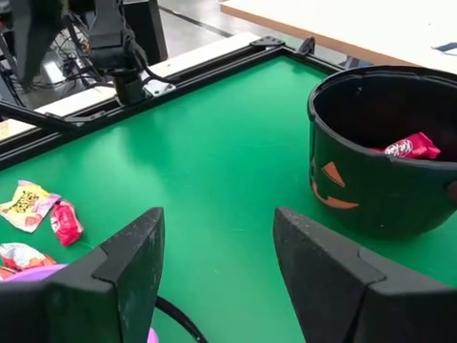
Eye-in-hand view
How should the TCP move vertically in its camera image, up or down, to point straight at the red candy at (66,225)?
Down, in its own frame.

Is the yellow candy packet left or right of the robot hand?
Pretty sure it's left.

By how much should the gripper move forward to bring its tips level with the yellow candy packet?
12.2 in along the approach axis.

How far is the red candy at (66,225) displaced sideways from the gripper fingers?
Estimate: 7.0 in to the left.

I need the approach-axis distance from the fingertips to the red candy at (66,225).
The red candy at (66,225): 10.3 in.

